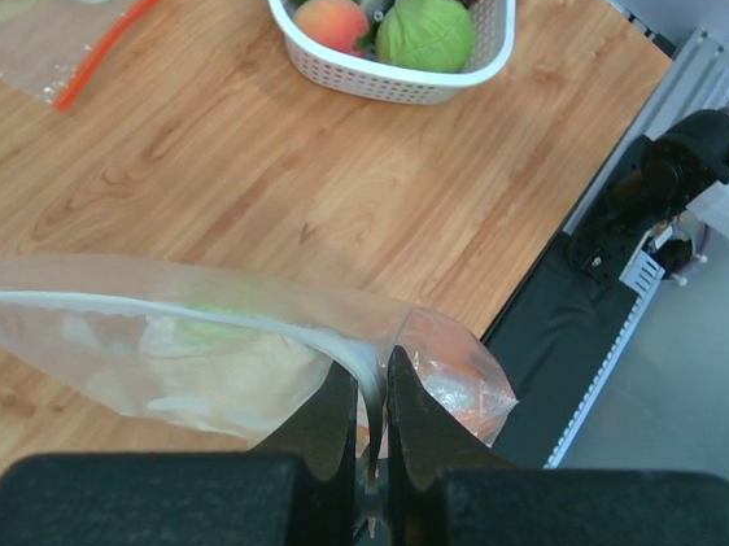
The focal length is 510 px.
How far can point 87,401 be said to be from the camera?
427 millimetres

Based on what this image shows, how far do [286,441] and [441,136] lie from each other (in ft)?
1.700

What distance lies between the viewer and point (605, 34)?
0.640 meters

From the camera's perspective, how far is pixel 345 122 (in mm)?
535

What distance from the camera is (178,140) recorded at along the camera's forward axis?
493 mm

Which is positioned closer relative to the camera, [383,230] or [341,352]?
[341,352]

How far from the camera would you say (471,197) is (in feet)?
1.795

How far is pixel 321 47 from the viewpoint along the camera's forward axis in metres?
0.448

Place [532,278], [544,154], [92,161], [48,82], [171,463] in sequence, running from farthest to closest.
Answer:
[544,154]
[532,278]
[92,161]
[48,82]
[171,463]

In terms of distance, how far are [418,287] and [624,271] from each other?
247 millimetres

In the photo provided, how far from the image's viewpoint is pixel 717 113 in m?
0.459

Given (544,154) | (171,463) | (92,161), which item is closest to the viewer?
(171,463)

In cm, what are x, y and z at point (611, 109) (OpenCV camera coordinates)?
(30.5, -20.2, 61.6)

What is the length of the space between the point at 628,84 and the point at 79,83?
2.017 ft

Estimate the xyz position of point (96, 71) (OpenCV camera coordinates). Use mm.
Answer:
(-255, -192, 490)

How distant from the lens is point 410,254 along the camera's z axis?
518 millimetres

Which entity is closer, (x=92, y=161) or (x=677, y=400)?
(x=92, y=161)

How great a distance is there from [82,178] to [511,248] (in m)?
0.428

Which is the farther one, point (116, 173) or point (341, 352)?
point (116, 173)

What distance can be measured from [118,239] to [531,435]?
0.435 meters

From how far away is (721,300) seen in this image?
584 mm

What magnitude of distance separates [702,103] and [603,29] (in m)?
0.163

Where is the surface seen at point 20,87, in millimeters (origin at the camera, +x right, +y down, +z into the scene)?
(-289, -155, 432)
